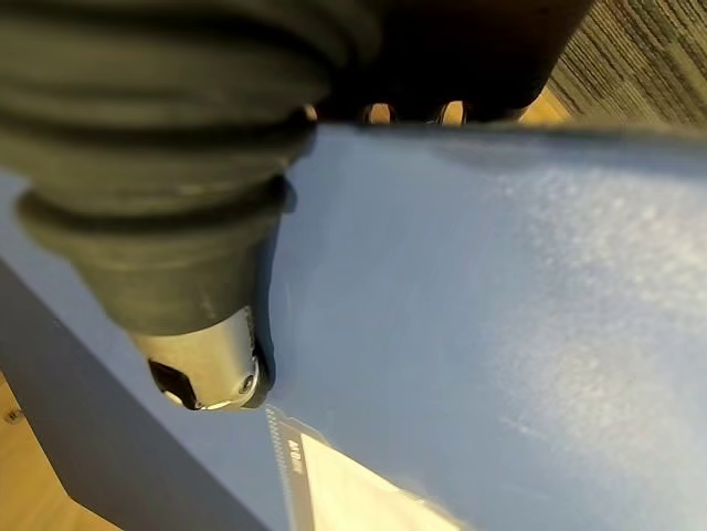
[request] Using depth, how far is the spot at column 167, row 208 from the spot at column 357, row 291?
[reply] They're about 1.6 inches apart.
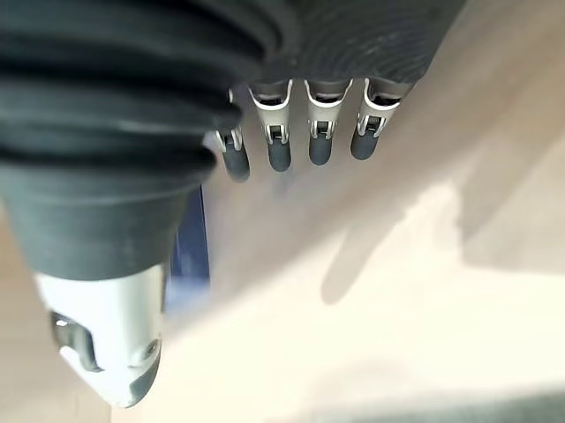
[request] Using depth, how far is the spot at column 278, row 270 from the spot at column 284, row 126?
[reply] They're about 4.6 inches apart.
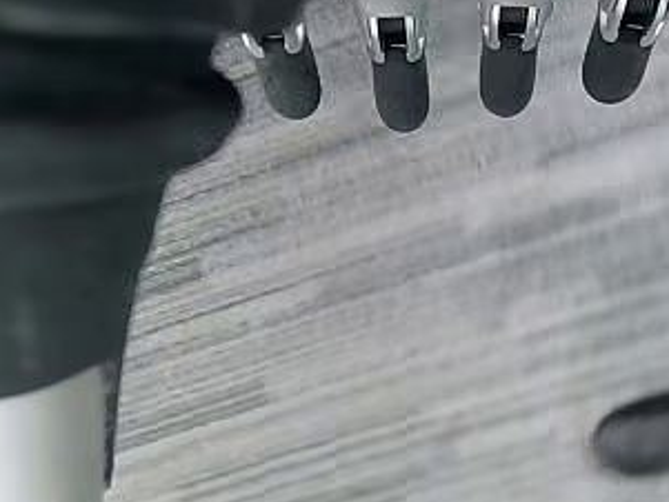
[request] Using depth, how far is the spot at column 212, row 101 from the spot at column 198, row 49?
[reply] They're about 0.2 inches apart.
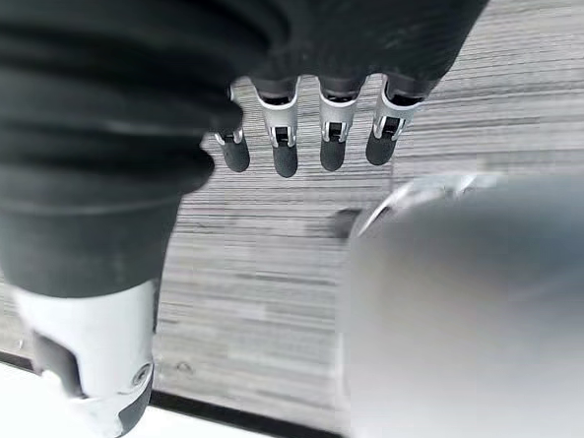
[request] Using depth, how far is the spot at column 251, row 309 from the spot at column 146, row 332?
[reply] They're about 24.0 inches apart.
